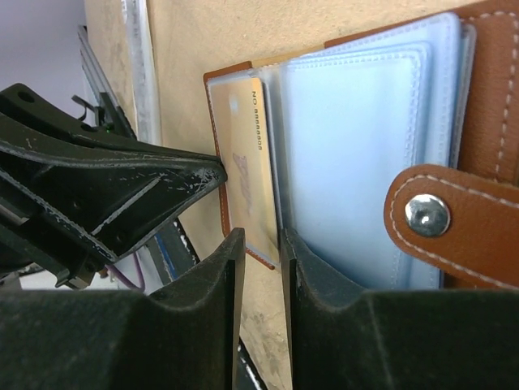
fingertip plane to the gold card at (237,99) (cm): 5
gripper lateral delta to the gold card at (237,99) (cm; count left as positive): 1
